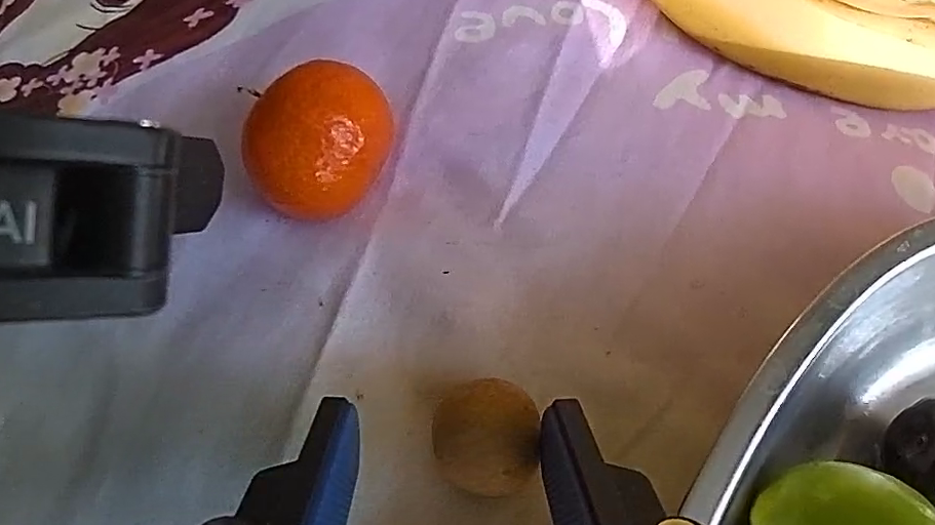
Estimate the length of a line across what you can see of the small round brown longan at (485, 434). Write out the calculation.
Real size ~ 2.5 cm
Edges: (485, 378), (485, 497)
Apparent size = 497 - 378 = 119 px
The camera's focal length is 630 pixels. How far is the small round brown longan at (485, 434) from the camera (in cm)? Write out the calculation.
Depth = focal length * real size / apparent size = 630 * 2.5 / 119 = 13.2 cm
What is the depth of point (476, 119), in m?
0.176
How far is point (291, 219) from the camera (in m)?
0.166
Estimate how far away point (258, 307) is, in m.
0.155
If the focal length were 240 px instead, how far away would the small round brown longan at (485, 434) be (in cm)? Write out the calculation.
Depth = focal length * real size / apparent size = 240 * 2.5 / 119 = 5.0 cm
